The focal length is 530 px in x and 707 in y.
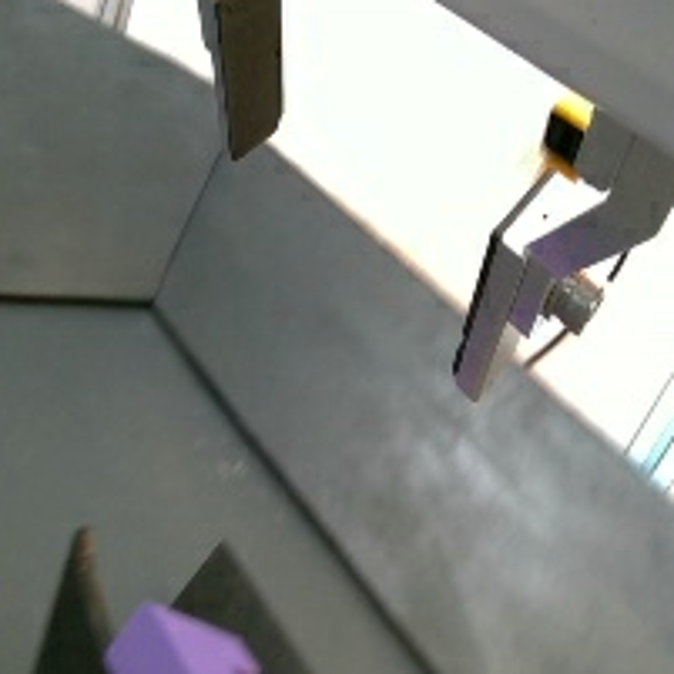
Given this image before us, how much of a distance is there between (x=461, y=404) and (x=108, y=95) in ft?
1.284

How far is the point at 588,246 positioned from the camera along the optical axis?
0.098 meters

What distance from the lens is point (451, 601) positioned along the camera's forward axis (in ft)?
1.241

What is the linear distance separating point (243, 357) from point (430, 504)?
19.4 centimetres

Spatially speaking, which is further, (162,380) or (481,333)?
(162,380)

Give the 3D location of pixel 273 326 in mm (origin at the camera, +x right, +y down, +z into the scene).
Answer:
(-60, -7, 494)

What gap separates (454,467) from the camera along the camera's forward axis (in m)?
0.423

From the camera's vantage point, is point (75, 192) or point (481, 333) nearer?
point (481, 333)

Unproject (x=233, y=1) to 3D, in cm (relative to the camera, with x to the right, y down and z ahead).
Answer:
(-2.6, -6.3, 12.9)

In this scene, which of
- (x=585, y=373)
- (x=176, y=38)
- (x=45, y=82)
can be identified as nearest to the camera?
(x=45, y=82)

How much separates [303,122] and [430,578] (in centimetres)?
47.1

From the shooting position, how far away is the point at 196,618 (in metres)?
0.280

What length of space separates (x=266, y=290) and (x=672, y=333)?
0.380m

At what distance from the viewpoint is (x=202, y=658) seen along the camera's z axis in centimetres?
19.7

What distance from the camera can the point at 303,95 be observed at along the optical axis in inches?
27.05

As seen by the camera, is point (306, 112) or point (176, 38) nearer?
point (306, 112)

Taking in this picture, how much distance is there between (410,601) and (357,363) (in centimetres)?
15.9

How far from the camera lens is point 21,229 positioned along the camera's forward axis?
16.34 inches

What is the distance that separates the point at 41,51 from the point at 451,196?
1.349 ft

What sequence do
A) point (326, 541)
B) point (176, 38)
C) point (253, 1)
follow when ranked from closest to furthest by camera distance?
point (253, 1), point (326, 541), point (176, 38)

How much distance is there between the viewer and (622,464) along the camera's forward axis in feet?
1.369

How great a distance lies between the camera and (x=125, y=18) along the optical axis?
89.7 centimetres

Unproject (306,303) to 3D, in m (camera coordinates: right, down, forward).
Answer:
(-0.029, -0.024, 0.503)
